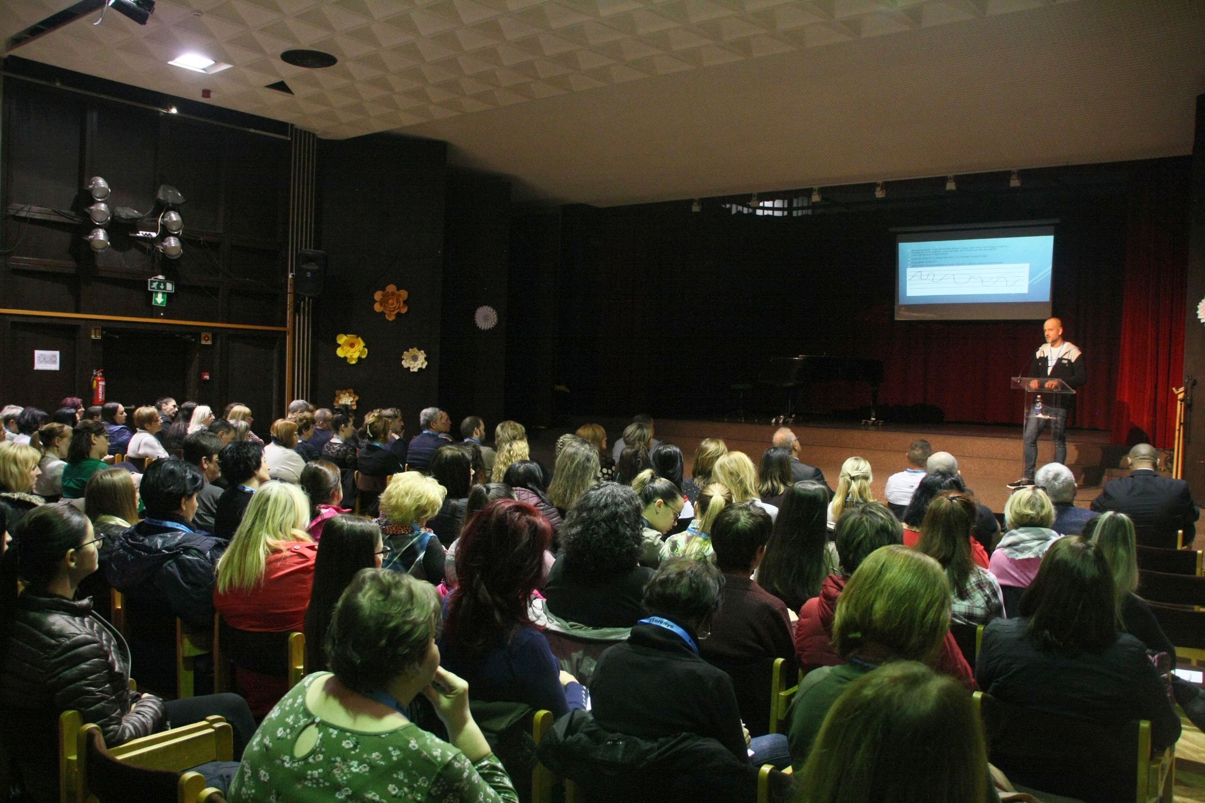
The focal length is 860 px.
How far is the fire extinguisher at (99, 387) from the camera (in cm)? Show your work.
Edges: (98, 368), (98, 405)
True size ~ 36.7 cm
Size in the image = 405 - 368 = 37 px
Distance from the camera = focal length * true size / size in the image = 860 * 36.7 / 37 = 853.0 cm
